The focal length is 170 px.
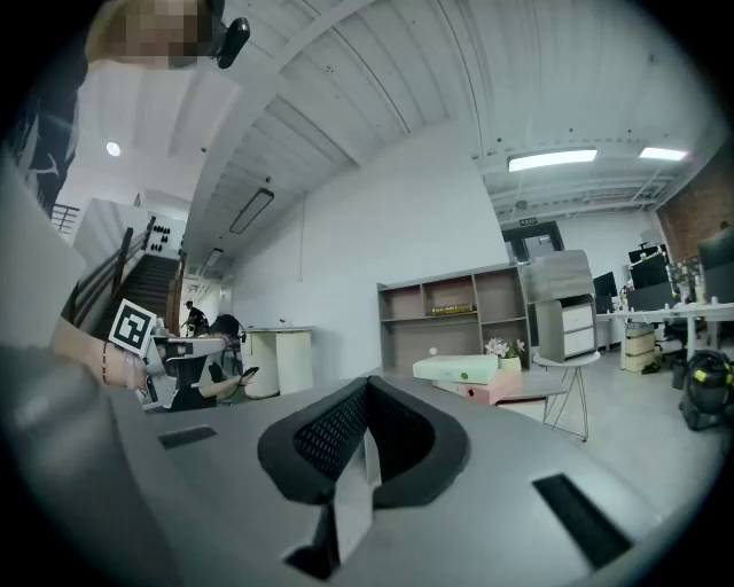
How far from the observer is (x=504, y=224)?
8.706ft

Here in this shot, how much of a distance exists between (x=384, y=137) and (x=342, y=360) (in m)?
2.280

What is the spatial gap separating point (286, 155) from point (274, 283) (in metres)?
1.656

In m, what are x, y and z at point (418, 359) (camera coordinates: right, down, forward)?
(0.338, 0.455, 1.113)

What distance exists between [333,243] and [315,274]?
37.7 centimetres

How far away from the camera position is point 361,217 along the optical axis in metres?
1.551

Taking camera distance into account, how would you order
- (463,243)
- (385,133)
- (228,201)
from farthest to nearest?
(228,201)
(385,133)
(463,243)

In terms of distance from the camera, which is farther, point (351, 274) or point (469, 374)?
point (351, 274)

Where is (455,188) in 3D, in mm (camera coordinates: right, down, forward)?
(654, -780, 1101)

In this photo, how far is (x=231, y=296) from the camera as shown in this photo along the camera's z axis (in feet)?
11.466

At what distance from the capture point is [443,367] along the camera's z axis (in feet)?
2.054

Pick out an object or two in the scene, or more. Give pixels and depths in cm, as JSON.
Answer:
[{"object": "pink binder", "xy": [500, 386], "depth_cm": 47.5}, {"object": "green binder", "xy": [458, 370], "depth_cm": 57.9}]

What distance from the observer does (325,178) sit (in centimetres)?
198.8

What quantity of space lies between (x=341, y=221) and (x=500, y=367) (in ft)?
5.775

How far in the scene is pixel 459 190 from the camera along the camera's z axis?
1.085 m

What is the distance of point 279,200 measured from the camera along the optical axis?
88.47 inches

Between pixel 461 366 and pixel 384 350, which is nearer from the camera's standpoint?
pixel 461 366

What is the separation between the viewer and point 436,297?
109.8cm
